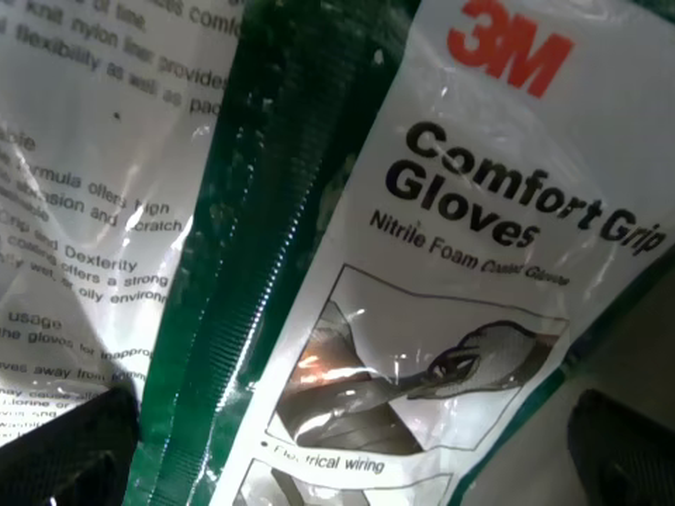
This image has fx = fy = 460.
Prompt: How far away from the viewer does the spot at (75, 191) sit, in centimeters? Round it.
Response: 7 cm

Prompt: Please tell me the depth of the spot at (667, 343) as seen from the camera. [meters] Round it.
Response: 0.10 m

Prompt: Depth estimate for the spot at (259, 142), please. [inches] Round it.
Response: 3 in

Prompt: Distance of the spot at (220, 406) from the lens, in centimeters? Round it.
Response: 9 cm

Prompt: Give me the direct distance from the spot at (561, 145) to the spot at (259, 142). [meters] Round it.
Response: 0.05 m

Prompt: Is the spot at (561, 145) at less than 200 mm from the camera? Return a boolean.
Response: true

